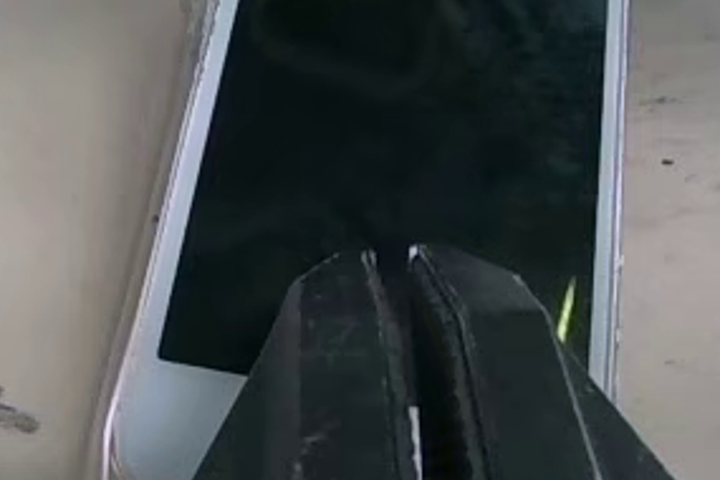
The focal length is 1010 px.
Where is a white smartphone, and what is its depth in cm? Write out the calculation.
Position in the image: (410, 82)
Edges: (190, 96), (617, 204)
Apparent size = sqrt((617 - 190)**2 + (204 - 96)**2) = 440 px
True size ~ 5.4 cm
Depth = focal length * true size / apparent size = 1010 * 5.4 / 440 = 12.4 cm
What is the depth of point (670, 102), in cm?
14.7
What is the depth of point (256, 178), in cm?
11.7
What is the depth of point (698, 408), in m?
0.117
